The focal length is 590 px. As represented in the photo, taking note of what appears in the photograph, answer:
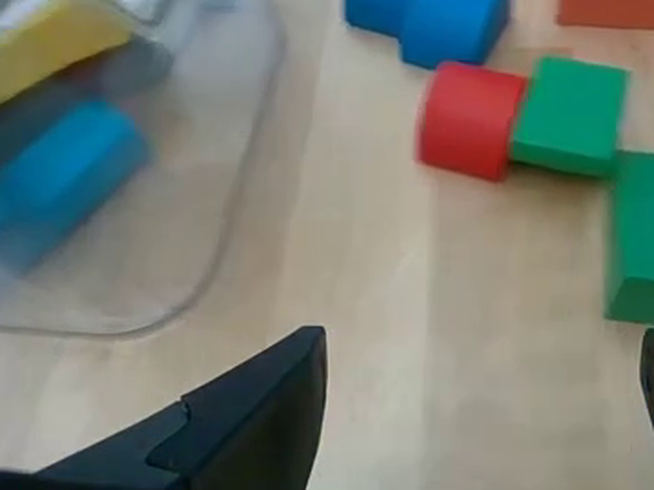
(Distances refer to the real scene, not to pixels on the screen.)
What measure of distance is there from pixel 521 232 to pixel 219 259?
0.311ft

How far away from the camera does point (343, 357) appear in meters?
0.17

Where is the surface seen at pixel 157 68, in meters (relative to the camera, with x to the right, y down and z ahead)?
(-0.061, -0.065, 0.233)

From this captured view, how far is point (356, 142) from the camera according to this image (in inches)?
8.13

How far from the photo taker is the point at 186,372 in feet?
0.58

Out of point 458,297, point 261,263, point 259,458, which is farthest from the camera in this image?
point 261,263

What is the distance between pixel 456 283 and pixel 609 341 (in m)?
0.05

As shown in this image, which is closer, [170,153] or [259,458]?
[259,458]

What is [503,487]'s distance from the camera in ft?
0.46

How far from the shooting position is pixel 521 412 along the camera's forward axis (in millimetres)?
149

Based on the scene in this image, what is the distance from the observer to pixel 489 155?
0.18 m

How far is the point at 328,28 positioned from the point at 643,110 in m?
0.12

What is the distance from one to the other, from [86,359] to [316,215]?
7.9cm

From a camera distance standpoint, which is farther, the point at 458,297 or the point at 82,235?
the point at 82,235

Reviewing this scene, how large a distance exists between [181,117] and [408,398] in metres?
0.13

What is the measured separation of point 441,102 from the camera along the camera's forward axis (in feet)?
0.60

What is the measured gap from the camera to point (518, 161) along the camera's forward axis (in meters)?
0.19

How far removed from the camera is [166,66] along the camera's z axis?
0.24 meters

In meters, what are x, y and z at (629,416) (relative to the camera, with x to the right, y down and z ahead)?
(0.078, 0.045, 0.142)

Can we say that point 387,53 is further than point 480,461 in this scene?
Yes

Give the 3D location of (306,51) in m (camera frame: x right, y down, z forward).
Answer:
(-0.007, -0.074, 0.234)

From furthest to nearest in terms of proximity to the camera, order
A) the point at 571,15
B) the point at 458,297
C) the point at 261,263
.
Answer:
1. the point at 571,15
2. the point at 261,263
3. the point at 458,297

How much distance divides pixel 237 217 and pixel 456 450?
10.2 centimetres
